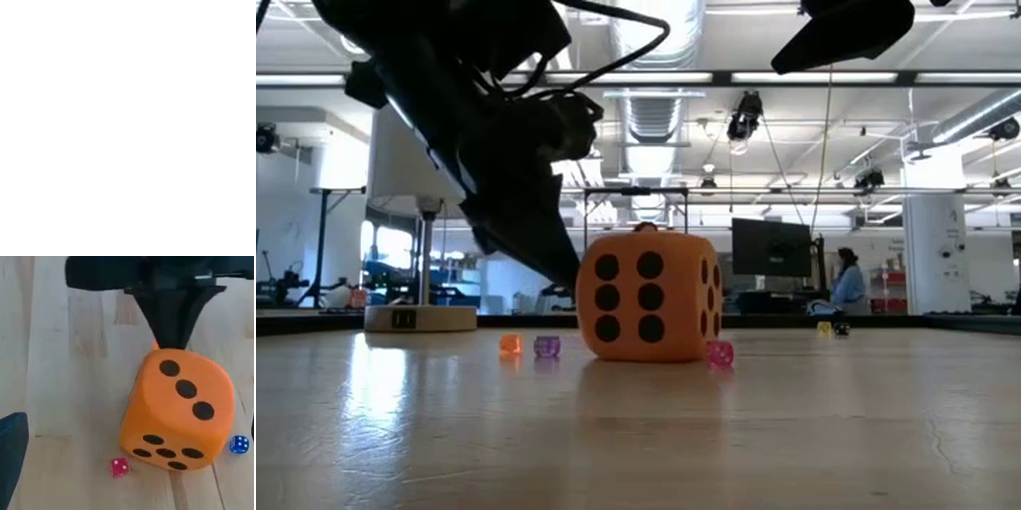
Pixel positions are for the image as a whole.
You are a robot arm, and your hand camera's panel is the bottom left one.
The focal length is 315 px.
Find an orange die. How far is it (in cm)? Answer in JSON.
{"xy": [178, 409], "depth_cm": 23.7}
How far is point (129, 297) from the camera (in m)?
0.417
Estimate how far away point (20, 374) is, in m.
0.325
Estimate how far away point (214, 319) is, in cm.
41.7
